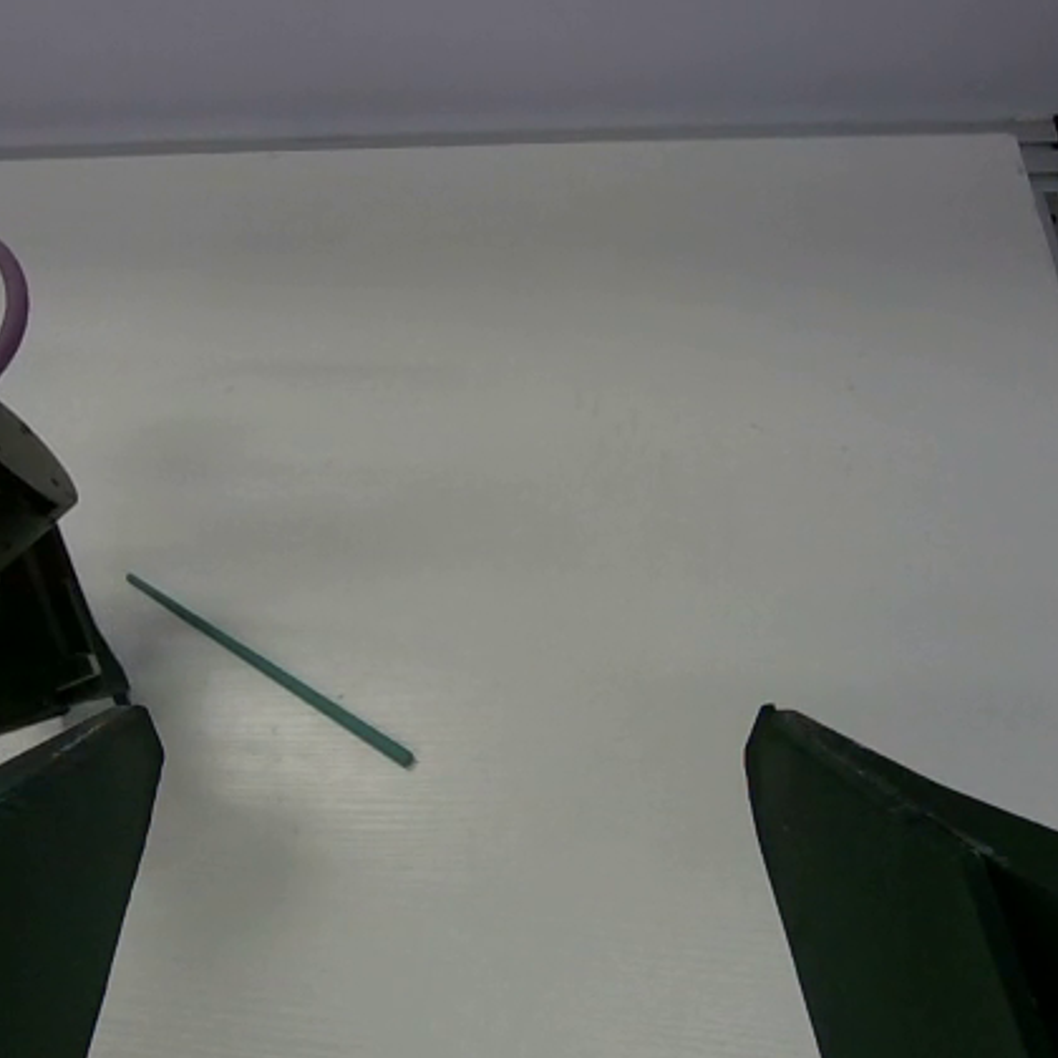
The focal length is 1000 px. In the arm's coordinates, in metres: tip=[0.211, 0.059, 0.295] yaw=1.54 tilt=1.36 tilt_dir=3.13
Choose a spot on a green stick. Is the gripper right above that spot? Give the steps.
Green stick: pixel (270, 671)
Spot straight below the gripper: (515, 987)
Error right in the image ~ -0.116 m
Error up in the image ~ 0.147 m
Image right, in the arm's axes = (cos(yaw), sin(yaw)) = (cos(1.54), sin(1.54)) = (0.031, 1.000)
Image up, in the arm's axes = (-sin(yaw), cos(yaw)) = (-1.000, 0.031)
Move = error right * image right + error up * image up = -0.116 * (0.031, 1.000) + 0.147 * (-1.000, 0.031) = (-0.151, -0.111) m
Target = tip + move = (0.211, 0.059) + (-0.151, -0.111) = (0.060, -0.052) m
Distance to move = sqrt((-0.151)**2 + (-0.111)**2) = 0.187 m
Lined up (within 0.02 m)? 0.187 >= 0.02, so no
